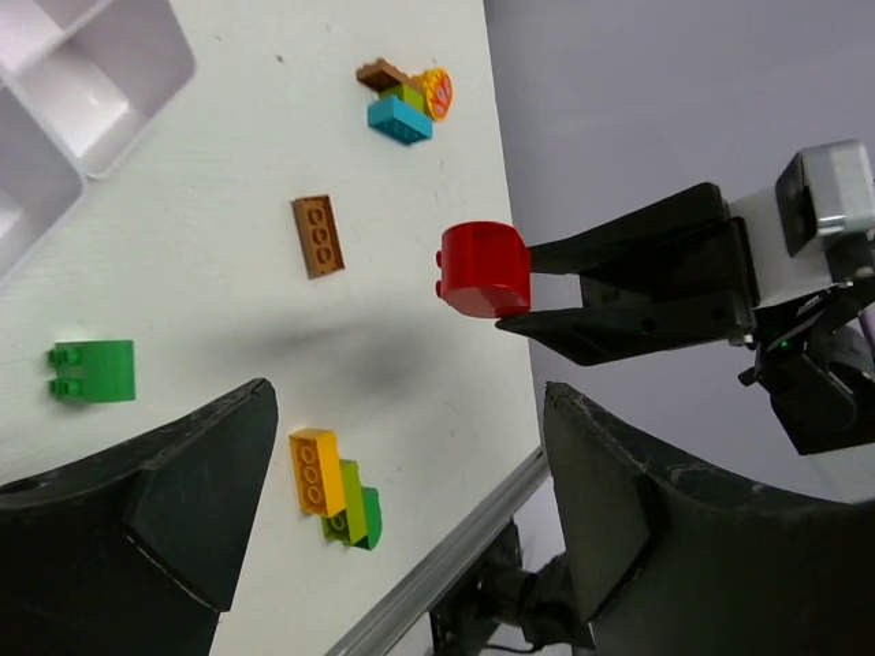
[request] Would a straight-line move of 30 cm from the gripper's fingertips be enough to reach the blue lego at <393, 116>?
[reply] Nope
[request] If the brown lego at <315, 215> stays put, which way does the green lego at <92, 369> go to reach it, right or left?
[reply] Right
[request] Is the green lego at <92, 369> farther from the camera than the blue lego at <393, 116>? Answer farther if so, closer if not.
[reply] Closer
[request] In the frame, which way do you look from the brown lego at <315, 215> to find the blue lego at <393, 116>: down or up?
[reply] Up
